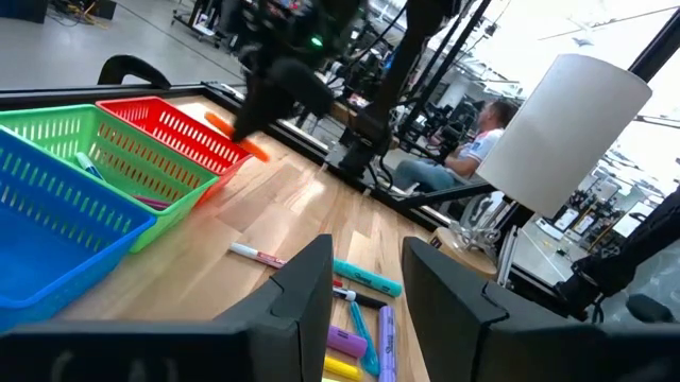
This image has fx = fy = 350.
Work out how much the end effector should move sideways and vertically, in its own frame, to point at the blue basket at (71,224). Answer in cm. Left: 22 cm / down: 6 cm
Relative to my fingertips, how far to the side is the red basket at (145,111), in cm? Left: 27 cm
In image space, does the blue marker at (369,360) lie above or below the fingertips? Below
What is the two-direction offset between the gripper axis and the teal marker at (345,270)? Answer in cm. Left: 1 cm / down: 19 cm
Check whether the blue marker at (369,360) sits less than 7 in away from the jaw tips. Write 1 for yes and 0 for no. 0
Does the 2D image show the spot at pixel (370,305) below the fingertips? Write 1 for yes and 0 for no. 1
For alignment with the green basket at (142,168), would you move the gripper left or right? Left
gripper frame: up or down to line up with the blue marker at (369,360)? Down
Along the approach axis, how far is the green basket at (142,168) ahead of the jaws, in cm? 26 cm
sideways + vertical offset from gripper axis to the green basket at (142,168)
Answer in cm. Left: 23 cm / down: 4 cm
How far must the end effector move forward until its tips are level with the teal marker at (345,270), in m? 0.28 m
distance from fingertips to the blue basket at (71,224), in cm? 27 cm
